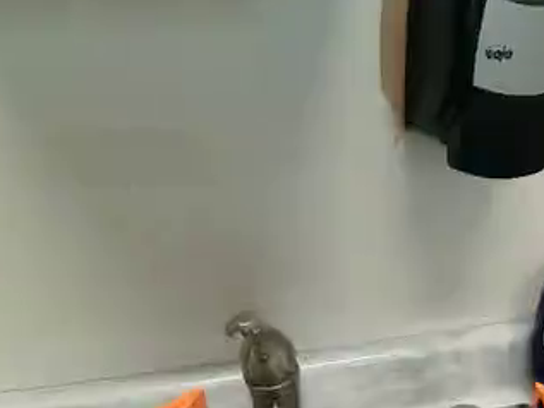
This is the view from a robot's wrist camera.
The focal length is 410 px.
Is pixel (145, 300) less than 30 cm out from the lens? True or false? False.
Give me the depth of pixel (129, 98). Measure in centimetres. About 38.5 cm.
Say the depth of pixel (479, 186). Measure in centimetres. About 40.7 cm.
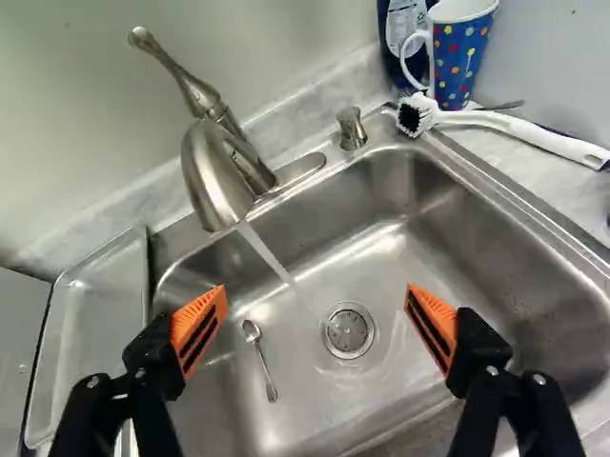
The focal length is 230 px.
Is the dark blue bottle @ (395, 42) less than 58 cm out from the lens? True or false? True.
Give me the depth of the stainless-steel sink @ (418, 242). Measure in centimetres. About 50.2 cm.
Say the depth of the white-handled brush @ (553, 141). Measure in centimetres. About 29.7 cm.
